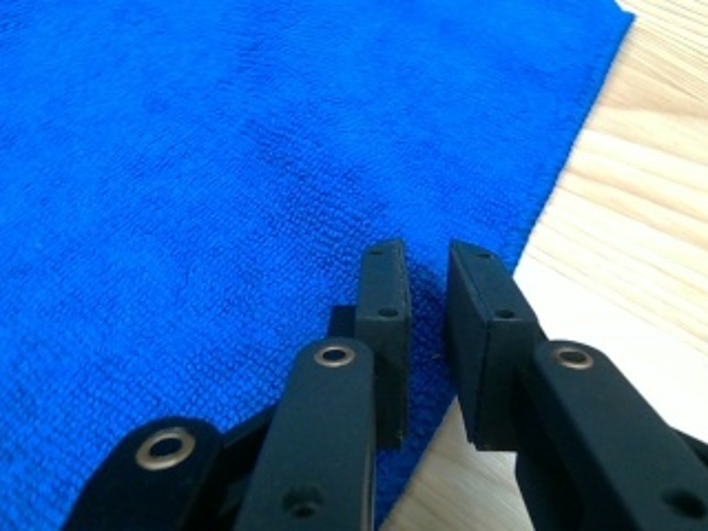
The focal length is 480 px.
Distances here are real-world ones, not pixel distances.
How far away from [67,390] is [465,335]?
0.083 meters

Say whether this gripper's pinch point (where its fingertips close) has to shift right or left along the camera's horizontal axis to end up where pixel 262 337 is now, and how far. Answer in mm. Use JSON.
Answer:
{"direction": "left", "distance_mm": 36}

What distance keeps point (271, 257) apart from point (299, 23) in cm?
9.6

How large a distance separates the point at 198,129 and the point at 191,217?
0.043m

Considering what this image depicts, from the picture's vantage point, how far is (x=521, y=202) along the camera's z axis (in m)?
0.129

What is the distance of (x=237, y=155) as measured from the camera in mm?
148

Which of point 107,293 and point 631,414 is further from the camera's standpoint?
point 107,293

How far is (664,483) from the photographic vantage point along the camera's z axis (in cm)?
4.5

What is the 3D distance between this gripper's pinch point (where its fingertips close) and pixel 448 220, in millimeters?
23

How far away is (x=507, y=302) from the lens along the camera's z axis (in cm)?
7.8

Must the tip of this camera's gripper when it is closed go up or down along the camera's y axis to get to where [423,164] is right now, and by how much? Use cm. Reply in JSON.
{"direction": "up", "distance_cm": 3.5}

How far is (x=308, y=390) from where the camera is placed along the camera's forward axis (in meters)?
0.062

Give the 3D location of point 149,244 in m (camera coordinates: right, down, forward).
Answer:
(-0.054, -0.006, 0.131)

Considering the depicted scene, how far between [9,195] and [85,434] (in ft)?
0.281

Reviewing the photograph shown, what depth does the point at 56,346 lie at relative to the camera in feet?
0.361

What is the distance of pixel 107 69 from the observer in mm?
176

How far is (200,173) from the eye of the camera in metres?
0.148

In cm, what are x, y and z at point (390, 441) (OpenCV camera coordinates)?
(0.6, 3.0, 8.3)

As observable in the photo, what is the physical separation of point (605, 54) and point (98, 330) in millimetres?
173

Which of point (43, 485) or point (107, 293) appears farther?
point (107, 293)

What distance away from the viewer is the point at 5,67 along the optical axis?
0.176 meters

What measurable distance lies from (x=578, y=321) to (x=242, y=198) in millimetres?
93

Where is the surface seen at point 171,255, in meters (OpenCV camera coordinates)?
(-0.046, -0.003, 0.125)

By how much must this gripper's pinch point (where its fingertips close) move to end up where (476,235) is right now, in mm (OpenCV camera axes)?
(15, -14, 8)

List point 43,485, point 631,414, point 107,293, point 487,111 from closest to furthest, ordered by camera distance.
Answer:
point 631,414, point 43,485, point 107,293, point 487,111

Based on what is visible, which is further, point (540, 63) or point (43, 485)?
point (540, 63)

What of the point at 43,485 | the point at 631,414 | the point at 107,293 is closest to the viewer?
the point at 631,414
